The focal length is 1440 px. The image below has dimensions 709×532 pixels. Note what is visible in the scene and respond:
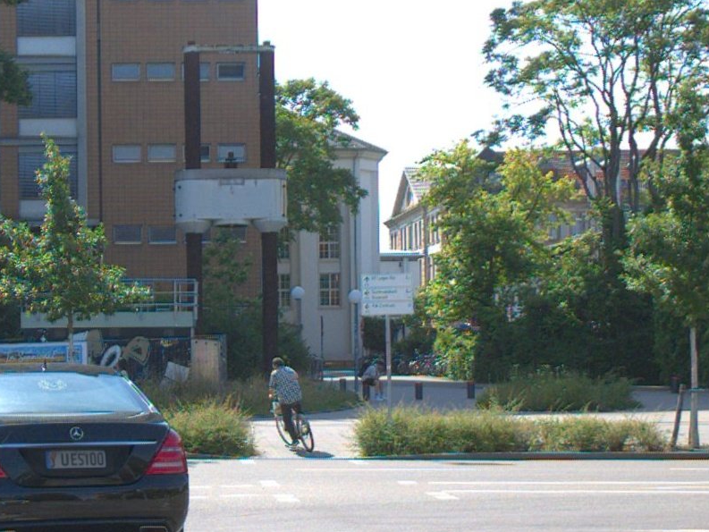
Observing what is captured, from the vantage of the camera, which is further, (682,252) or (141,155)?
(141,155)

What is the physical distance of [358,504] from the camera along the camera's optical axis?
16.6 meters

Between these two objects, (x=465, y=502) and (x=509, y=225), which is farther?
(x=509, y=225)

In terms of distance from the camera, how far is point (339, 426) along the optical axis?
110 ft

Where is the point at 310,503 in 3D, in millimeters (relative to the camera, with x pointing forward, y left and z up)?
(16799, 509, -2650)

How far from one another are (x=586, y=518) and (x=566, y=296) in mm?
45781

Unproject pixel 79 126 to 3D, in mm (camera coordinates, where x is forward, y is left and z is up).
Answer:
(66542, 12781, 6192)

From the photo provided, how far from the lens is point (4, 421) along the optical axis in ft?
29.8

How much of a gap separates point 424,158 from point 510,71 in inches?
353

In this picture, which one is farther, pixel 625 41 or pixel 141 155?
pixel 141 155

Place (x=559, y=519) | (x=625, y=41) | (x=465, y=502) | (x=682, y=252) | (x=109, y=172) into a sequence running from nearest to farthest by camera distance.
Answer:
1. (x=559, y=519)
2. (x=465, y=502)
3. (x=682, y=252)
4. (x=625, y=41)
5. (x=109, y=172)

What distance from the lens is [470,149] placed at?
6867 cm

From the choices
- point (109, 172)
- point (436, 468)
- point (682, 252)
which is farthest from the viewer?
point (109, 172)

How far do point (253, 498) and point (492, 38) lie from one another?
42.3 meters

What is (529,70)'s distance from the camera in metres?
59.0

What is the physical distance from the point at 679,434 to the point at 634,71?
31963 millimetres

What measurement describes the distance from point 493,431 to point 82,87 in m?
43.2

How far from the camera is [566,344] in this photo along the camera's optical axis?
196 feet

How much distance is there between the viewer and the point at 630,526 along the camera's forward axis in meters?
13.8

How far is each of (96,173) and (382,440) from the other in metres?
41.4

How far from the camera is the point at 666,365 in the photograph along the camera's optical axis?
51.8 m

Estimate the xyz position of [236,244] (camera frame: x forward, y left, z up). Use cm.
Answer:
(5468, 448, 79)

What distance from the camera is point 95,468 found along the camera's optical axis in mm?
9198
